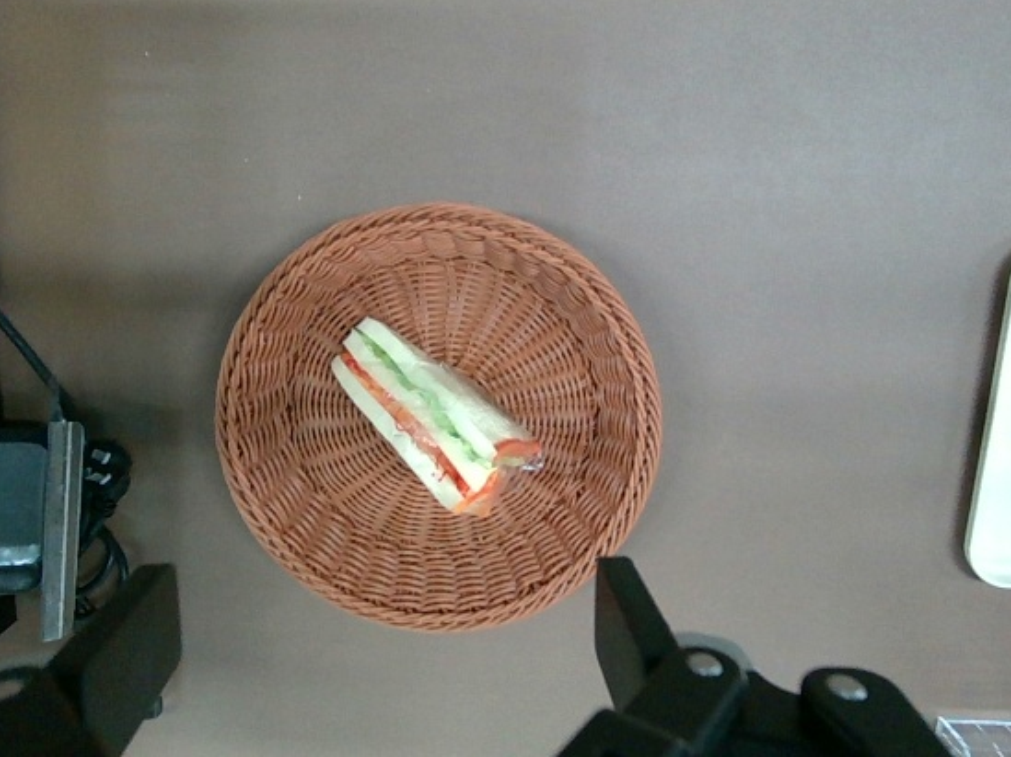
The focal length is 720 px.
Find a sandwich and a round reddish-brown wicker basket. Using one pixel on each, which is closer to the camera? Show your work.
Sandwich: at (433, 415), depth ≈ 42.4 cm
Round reddish-brown wicker basket: at (293, 336), depth ≈ 49.2 cm
Depths: 42.4 < 49.2
Answer: sandwich
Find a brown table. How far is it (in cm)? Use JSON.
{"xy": [671, 78], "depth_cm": 48.6}
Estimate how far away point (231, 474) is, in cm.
47.3
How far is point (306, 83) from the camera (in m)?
0.49
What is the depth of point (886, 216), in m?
0.50
